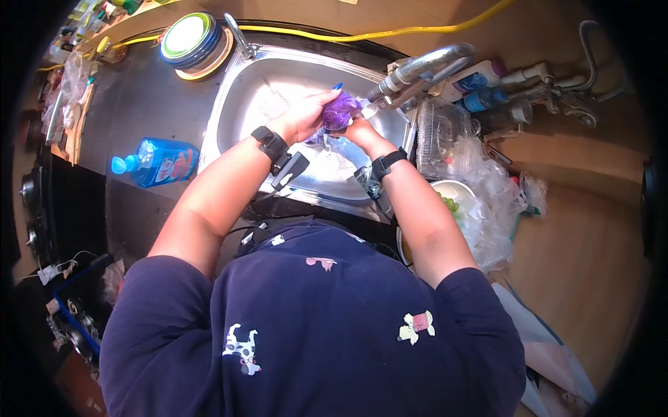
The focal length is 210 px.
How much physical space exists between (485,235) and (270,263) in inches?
23.62

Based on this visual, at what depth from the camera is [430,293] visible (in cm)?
21.0

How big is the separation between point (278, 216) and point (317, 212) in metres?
0.110

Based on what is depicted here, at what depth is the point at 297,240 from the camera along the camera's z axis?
317mm

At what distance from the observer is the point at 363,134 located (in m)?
0.385

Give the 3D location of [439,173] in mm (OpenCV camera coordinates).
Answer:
(314, -109, 552)

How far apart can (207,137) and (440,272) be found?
63.6cm

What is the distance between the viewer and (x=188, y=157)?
0.477 m

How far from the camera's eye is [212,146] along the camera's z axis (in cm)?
52.2

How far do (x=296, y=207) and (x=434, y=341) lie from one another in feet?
1.608

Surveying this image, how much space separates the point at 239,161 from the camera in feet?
0.860

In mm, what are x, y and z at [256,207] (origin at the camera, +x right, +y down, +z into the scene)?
(-216, -11, 598)

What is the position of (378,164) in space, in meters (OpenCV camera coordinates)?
(0.086, -0.082, 0.372)

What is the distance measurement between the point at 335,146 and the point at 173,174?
511 mm

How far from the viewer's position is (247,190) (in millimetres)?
287

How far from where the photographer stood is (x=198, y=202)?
235 mm

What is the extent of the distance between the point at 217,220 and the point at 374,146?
29.2cm

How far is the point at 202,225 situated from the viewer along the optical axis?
9.10 inches
